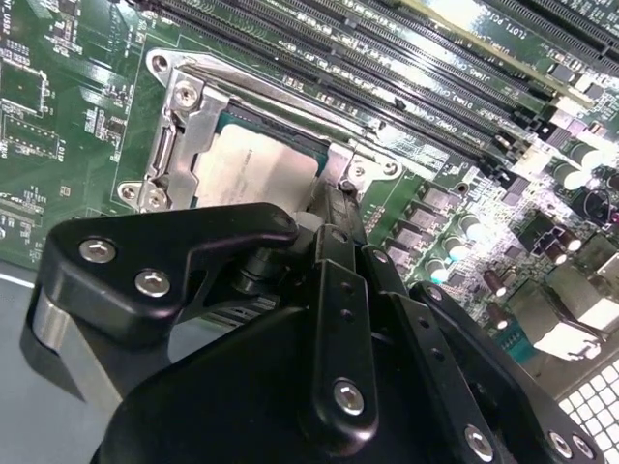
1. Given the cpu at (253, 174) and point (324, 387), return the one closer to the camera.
point (324, 387)
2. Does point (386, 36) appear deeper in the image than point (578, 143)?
No
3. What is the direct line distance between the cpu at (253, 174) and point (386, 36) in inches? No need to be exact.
3
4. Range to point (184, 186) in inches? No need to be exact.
6
